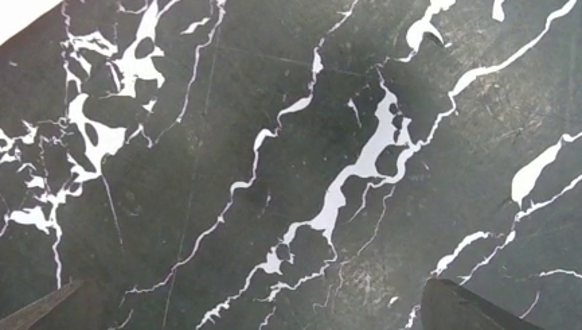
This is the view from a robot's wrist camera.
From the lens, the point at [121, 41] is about 23 centimetres away.
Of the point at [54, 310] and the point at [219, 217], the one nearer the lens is the point at [54, 310].
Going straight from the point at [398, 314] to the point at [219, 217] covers 9 centimetres.
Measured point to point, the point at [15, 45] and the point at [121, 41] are 5 centimetres apart.
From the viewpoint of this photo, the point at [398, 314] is 25 centimetres away.
